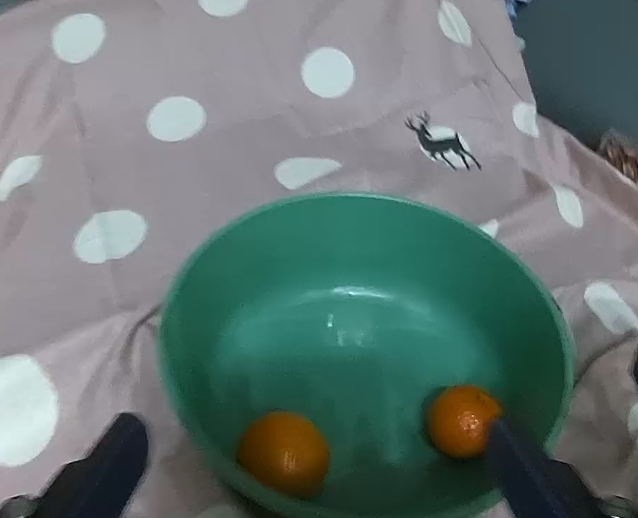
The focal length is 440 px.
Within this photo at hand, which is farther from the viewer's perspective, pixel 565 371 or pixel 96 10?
pixel 96 10

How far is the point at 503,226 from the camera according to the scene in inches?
15.26

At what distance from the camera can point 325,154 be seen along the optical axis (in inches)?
18.61

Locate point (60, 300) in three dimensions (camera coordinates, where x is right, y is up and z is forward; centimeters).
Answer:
(-19.9, -2.8, 29.3)

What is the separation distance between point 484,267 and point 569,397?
10.8 cm

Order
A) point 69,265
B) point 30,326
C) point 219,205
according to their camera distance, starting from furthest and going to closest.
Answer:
point 219,205
point 69,265
point 30,326

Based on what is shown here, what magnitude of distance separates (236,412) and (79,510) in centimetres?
17.5

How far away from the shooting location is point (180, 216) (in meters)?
0.378

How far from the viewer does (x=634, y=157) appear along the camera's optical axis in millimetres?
479

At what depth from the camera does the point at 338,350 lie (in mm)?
280

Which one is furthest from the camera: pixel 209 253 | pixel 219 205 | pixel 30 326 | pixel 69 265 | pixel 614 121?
pixel 614 121

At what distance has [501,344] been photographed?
255 millimetres

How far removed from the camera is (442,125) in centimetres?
53.9

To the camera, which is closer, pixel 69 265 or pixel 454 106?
pixel 69 265

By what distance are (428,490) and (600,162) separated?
529mm

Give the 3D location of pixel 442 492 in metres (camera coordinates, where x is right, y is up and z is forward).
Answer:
(0.064, -0.119, 0.196)

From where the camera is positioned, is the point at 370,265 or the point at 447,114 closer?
the point at 370,265

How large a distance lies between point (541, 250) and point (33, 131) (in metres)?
0.580

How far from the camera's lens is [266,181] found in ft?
1.394

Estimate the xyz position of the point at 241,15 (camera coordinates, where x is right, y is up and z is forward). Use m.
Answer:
(-0.102, 0.325, 0.511)

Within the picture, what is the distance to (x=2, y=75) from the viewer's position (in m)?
0.394

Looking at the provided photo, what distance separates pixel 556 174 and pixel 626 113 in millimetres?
161

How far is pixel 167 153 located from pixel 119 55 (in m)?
0.164
